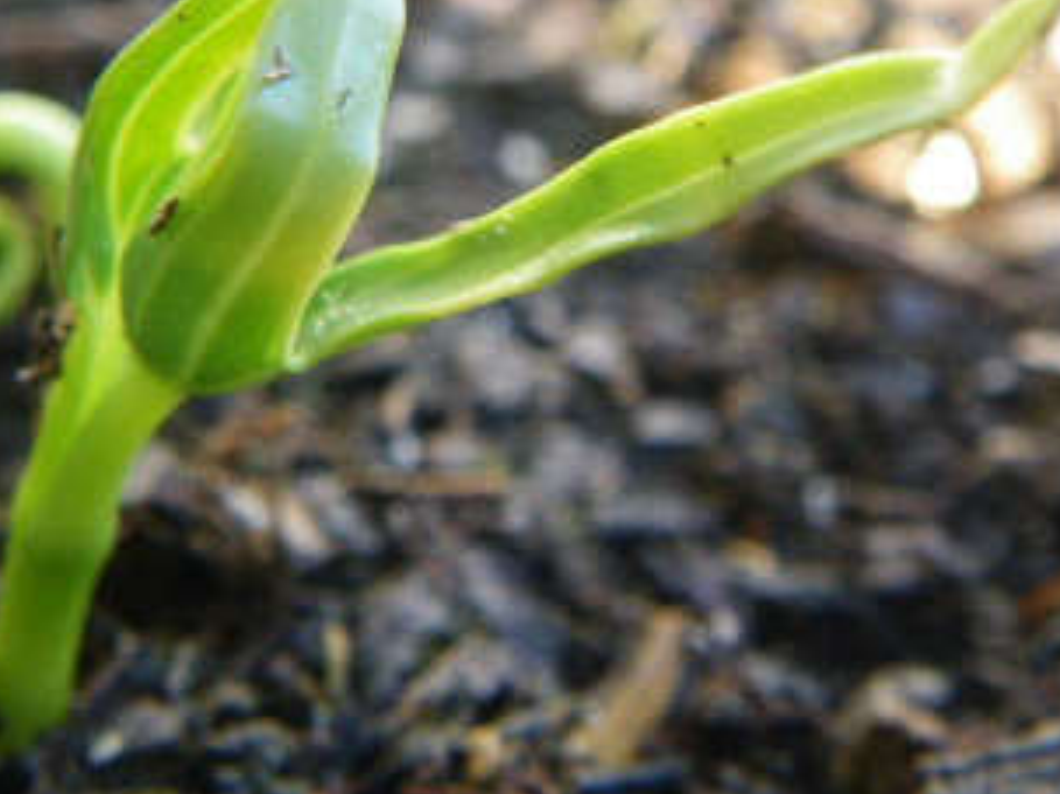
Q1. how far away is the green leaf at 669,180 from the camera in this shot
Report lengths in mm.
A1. 93 mm

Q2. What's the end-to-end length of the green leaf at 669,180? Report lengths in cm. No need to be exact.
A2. 3 cm

